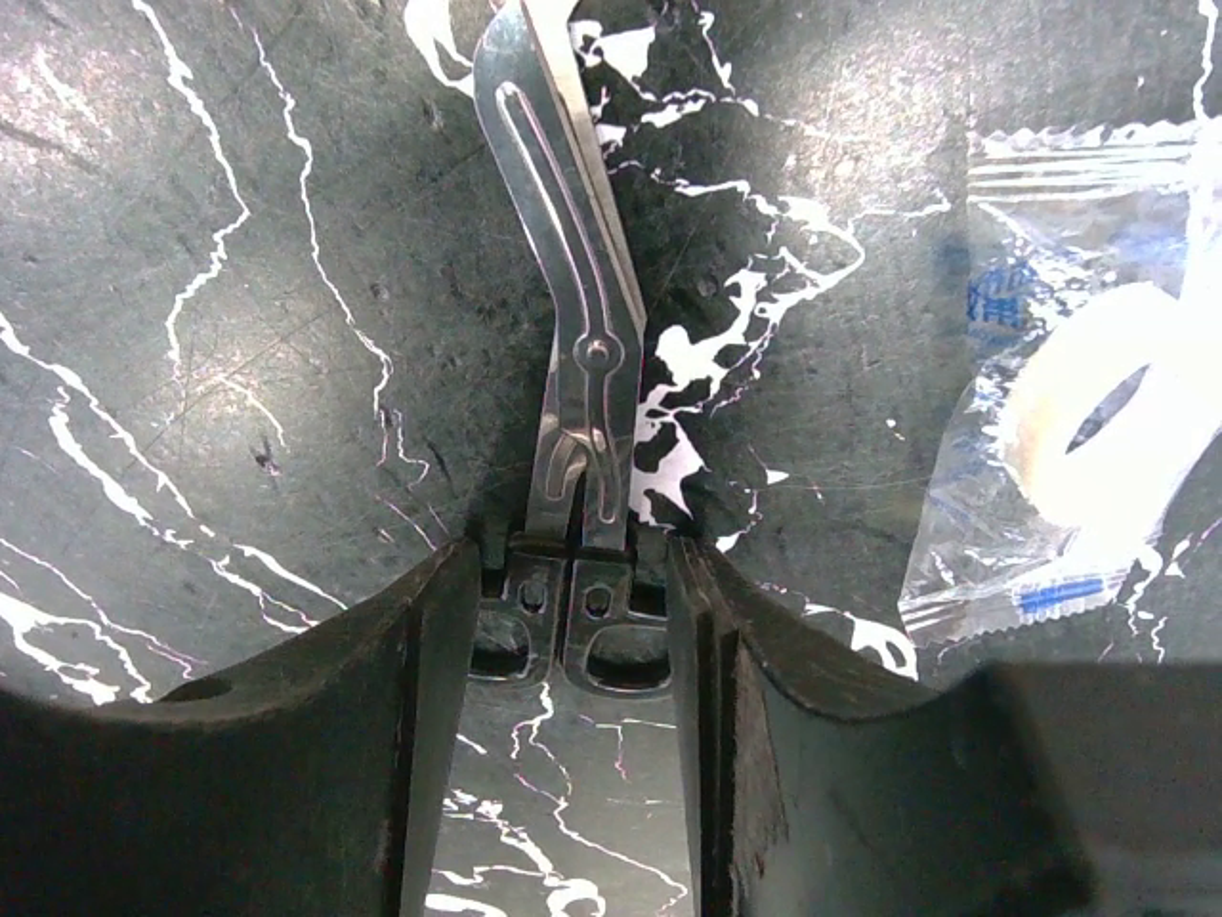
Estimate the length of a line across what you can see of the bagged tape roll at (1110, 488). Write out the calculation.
Real span ≈ 3.8 cm
Edges: (1045, 518), (1179, 304)
Span in pixels = √((1179 − 1045)² + (518 − 304)²) = 252 px
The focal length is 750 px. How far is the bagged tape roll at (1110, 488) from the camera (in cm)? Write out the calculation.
Distance from the camera = focal length × real span ÷ span in pixels = 750 × 3.8 ÷ 252 = 11.3 cm
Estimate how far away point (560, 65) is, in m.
0.10
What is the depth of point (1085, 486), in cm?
12.0
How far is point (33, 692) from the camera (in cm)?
18.6
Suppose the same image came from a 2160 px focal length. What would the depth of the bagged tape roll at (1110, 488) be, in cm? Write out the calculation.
Distance from the camera = focal length × real span ÷ span in pixels = 2160 × 3.8 ÷ 252 = 32.6 cm
